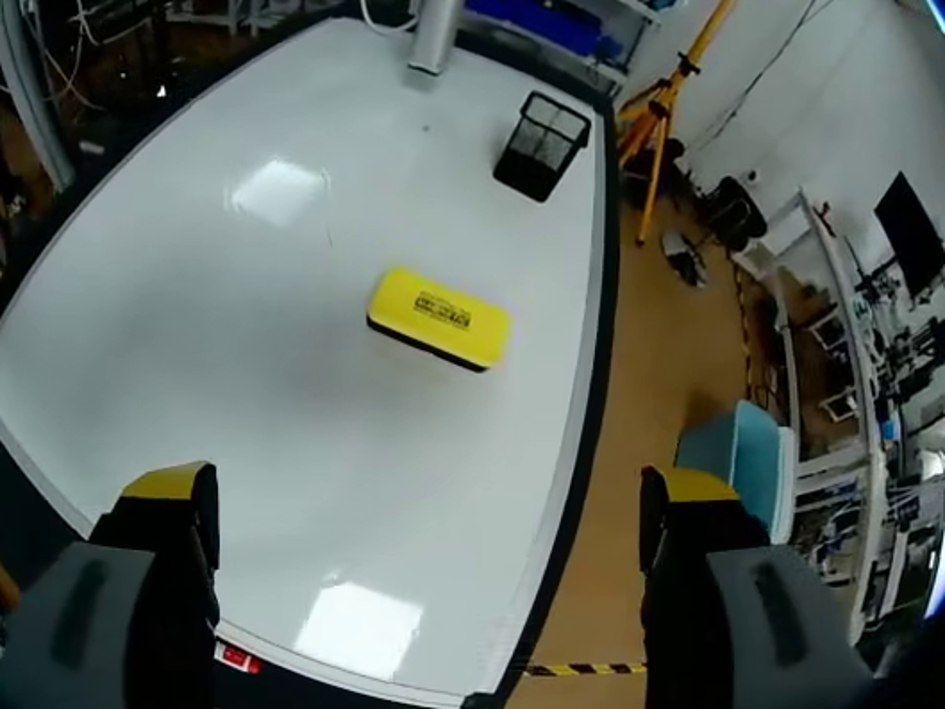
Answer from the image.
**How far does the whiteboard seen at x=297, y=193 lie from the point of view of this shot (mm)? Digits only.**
354

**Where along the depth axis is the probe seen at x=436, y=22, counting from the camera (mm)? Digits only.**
366

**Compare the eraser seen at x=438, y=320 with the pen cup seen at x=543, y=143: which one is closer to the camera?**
eraser

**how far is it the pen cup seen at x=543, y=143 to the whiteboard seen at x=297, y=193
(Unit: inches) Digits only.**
10.4

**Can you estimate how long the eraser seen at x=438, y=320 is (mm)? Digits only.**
113

